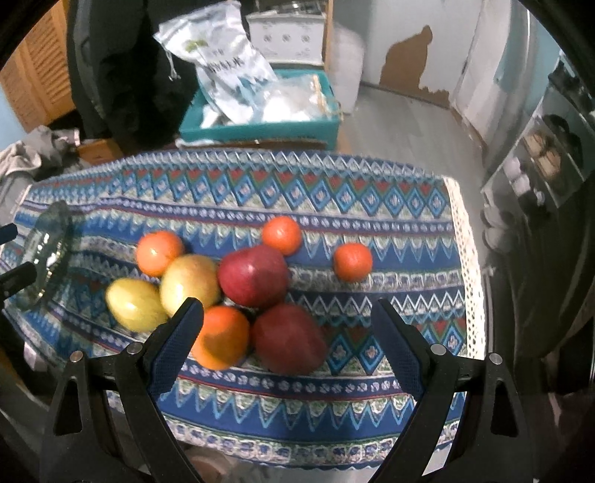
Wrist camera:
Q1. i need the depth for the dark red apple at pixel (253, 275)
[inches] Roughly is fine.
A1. 8 in

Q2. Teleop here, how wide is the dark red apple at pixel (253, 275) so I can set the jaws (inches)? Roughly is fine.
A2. 3 in

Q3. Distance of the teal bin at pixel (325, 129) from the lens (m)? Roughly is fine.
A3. 0.43 m

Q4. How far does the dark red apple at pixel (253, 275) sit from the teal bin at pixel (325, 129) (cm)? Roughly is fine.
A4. 36 cm

